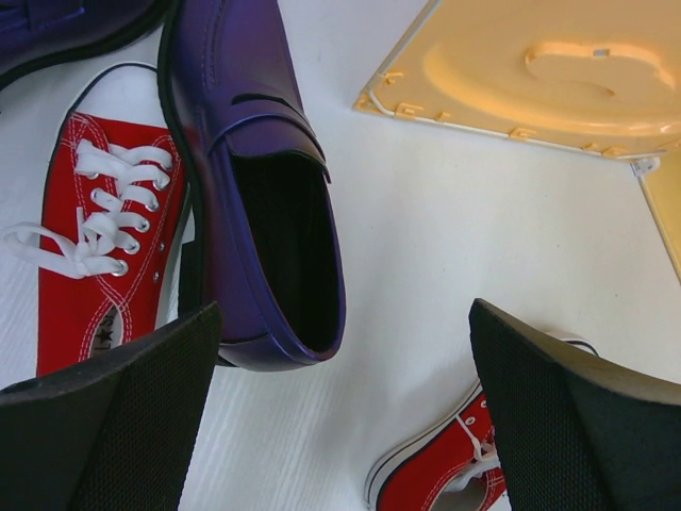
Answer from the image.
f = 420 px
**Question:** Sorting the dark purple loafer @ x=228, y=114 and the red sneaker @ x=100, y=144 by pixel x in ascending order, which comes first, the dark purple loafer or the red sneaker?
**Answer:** the red sneaker

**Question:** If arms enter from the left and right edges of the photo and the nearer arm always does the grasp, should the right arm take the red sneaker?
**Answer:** no

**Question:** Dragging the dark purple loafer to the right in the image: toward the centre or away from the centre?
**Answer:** toward the centre

